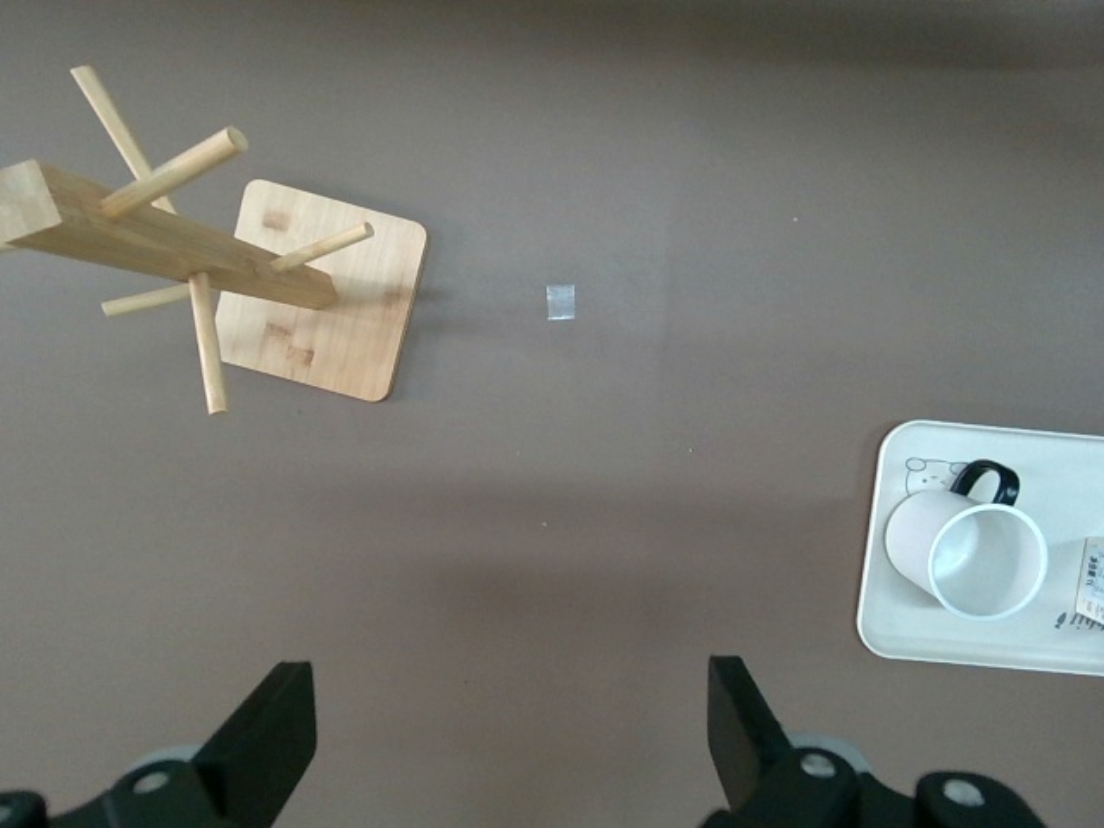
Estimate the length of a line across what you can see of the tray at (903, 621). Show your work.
Real span ≈ 22.0 cm
Opposite edges: (978, 665), (998, 428)
Span in the image = √((998 − 978)² + (665 − 428)²) = 238 px
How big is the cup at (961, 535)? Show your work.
Real span ≈ 11.1 cm
Opposite edges: (939, 490), (1003, 618)
Span in the image = √((1003 − 939)² + (618 − 490)²) = 143 px
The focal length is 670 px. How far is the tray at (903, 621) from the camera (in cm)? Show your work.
Distance = focal length × real span ÷ span in the image = 670 × 22.0 ÷ 238 = 61.9 cm
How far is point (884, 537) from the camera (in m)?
0.601
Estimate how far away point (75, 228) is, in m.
0.256
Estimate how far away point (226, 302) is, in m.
0.576
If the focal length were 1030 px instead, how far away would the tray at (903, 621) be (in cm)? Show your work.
Distance = focal length × real span ÷ span in the image = 1030 × 22.0 ÷ 238 = 95.2 cm
